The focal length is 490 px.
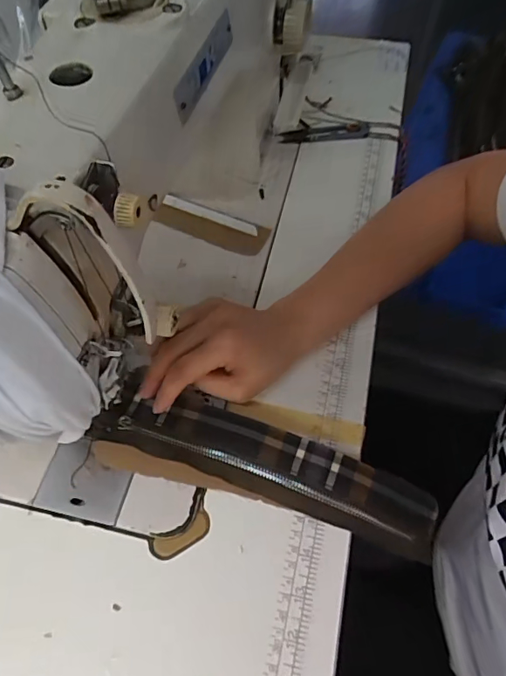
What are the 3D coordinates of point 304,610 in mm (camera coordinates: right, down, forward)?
(33, 175, 312)

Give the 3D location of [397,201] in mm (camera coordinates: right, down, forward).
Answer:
(128, -121, 432)

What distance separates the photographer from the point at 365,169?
0.53 metres

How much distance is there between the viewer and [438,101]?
0.72m

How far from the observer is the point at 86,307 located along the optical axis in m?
0.23

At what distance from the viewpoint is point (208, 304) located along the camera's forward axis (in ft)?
1.19

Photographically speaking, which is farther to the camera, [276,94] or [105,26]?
[276,94]

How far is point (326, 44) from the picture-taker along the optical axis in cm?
64.9

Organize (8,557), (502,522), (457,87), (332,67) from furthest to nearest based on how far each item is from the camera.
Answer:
(457,87) > (332,67) > (8,557) > (502,522)

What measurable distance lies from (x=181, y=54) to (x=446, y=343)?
0.99 m

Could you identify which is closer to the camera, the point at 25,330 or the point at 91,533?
the point at 25,330

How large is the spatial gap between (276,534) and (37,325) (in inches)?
8.78

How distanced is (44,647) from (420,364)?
0.99m

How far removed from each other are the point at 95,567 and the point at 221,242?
11.79 inches

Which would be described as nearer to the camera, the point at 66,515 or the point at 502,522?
the point at 502,522

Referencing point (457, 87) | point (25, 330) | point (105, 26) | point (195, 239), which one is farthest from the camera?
point (457, 87)

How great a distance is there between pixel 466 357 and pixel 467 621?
776 mm

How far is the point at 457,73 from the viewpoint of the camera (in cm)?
75.2

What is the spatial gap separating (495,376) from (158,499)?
93.1cm

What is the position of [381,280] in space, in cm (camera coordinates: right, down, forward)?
(10.6, -4.7, 40.2)

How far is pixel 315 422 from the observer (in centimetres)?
37.6

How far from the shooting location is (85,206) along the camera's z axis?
174 mm

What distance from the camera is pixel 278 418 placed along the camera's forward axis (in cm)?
37.8
